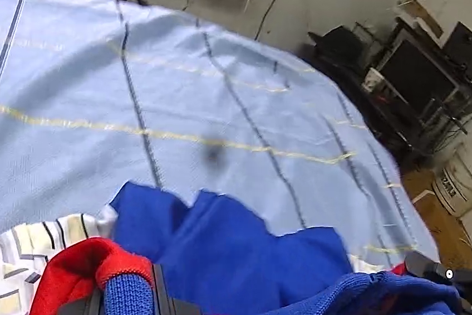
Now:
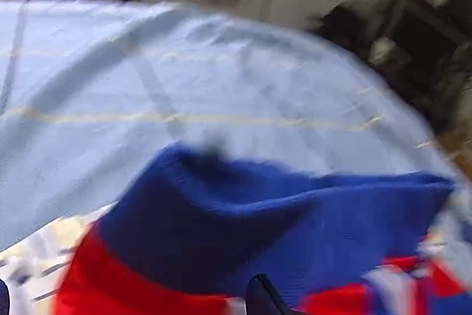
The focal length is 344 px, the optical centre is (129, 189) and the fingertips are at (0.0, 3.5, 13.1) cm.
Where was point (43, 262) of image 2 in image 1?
[6, 265]
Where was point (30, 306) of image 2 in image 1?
out of view
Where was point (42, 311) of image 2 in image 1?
[1, 309]
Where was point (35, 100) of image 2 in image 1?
[21, 97]
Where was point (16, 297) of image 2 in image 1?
out of view
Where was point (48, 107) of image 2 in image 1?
[31, 106]
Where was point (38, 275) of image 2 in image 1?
[1, 276]
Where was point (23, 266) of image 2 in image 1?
out of view
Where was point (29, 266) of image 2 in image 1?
out of view
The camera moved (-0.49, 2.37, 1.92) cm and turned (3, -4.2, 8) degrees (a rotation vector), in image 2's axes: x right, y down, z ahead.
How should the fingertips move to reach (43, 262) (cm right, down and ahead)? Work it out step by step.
Same point in image 1: (6, 265)
Lens distortion: small
Corrected for the turn = (6, 265) rotated by (-3, 4.2, -8) degrees = (45, 297)
Disparity in y = 297 − 262 = 35 px
Pixels from centre = 297 − 189 = 108 px
Depth = (focal length × move down − pixels from centre × move ahead) ÷ disparity = (344 × 2.37 − 108 × 1.92) ÷ 35 = (815.28 − 207.36) ÷ 35 = 607.92 ÷ 35 = 17.4 cm
Right of the camera ≈ -4.5 cm
Down from the camera ≈ 3.9 cm
From the fingertips = (right, down, depth) − fingertips = (-4.5, 3.9, 17.4) − (0.0, 3.5, 13.1) = (-4.5, 0.4, 4.3) cm
Is that point where the fingertips would close? no
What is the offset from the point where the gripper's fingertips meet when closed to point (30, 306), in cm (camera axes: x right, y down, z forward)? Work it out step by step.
Same point in image 1: out of view, so can't triangulate
Depth by eye ≈ 14.8 cm
Right of the camera ≈ -4.5 cm
Down from the camera ≈ 5.4 cm
From the fingertips = (right, down, depth) − fingertips = (-4.5, 5.4, 14.8) − (0.0, 3.5, 13.1) = (-4.5, 1.9, 1.7) cm
Is that point where the fingertips would close? no
